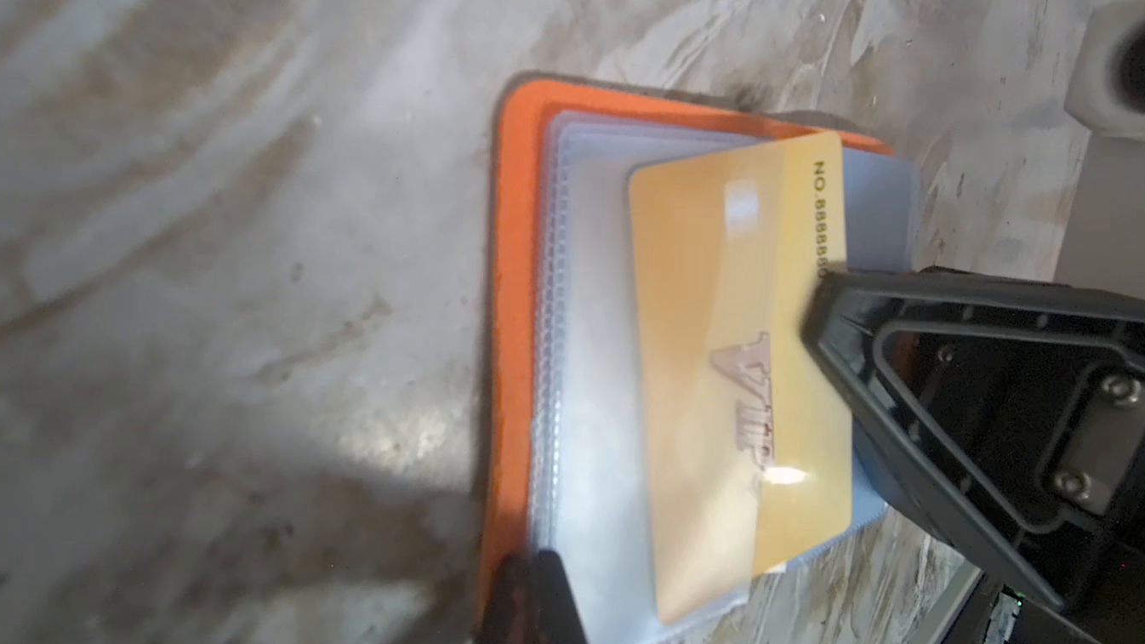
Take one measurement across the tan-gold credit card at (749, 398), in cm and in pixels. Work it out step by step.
Physical span ≈ 8.5 cm
Edge pixels: (734, 150), (760, 573)
Span in the image = √((760 - 734)² + (573 - 150)²) = 424 px
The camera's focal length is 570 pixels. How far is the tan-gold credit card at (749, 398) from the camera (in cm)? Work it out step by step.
Depth = focal length × physical span / span in the image = 570 × 8.5 / 424 = 11.4 cm
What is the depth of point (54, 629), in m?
0.059
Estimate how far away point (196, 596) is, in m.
0.068
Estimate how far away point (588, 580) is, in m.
0.100
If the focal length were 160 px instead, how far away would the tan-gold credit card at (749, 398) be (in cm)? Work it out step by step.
Depth = focal length × physical span / span in the image = 160 × 8.5 / 424 = 3.2 cm
